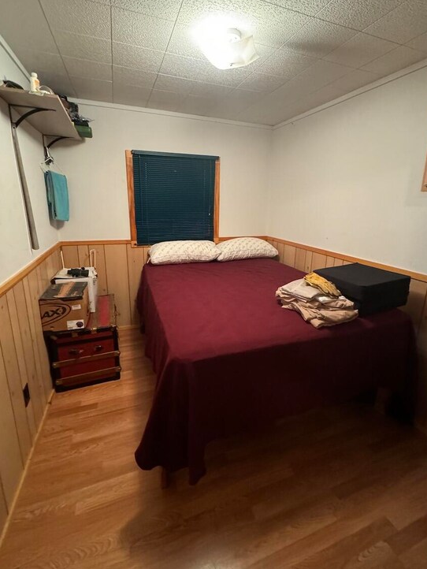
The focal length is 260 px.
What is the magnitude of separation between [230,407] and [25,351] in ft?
4.06

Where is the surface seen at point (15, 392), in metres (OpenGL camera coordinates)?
(-1.02, -0.55, -1.42)

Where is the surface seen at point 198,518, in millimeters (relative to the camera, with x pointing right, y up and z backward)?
(-68, -1082, -1307)

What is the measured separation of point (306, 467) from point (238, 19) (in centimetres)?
245

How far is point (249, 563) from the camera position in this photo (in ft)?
3.83

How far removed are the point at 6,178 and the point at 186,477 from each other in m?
1.91

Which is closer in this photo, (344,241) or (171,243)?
(344,241)

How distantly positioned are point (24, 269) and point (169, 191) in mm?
1721

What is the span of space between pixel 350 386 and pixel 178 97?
2.65 metres

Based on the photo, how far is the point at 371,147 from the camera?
190 centimetres

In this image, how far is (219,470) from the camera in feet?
5.01

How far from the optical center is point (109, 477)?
1481 mm

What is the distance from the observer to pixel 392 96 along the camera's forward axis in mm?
1699

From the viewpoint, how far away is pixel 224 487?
1441 millimetres

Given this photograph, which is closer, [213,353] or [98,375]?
[213,353]

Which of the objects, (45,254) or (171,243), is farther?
(171,243)

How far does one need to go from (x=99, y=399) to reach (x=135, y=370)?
38 cm

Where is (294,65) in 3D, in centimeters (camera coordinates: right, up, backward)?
(55, 150, -165)

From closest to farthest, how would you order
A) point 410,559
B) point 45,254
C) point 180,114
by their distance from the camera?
1. point 410,559
2. point 45,254
3. point 180,114

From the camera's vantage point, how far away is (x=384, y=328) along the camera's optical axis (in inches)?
59.6

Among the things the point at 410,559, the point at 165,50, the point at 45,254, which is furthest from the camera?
the point at 45,254

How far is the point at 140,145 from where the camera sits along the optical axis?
2651 millimetres

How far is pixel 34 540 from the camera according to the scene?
1.23m
